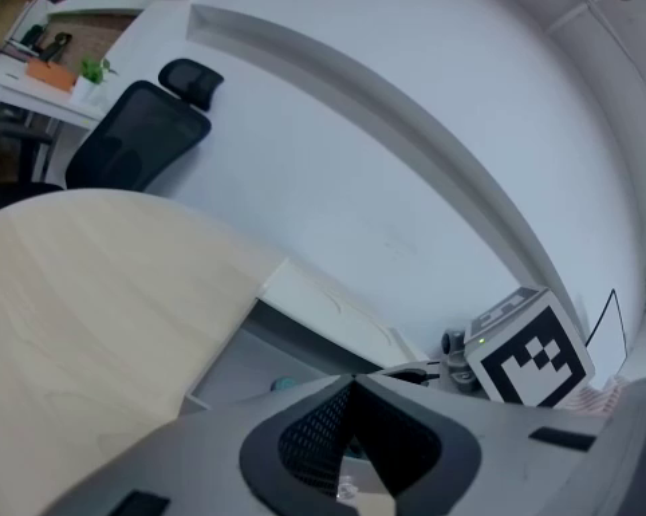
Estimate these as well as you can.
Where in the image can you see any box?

(243, 366)

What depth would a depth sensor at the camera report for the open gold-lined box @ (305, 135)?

Open gold-lined box not found.

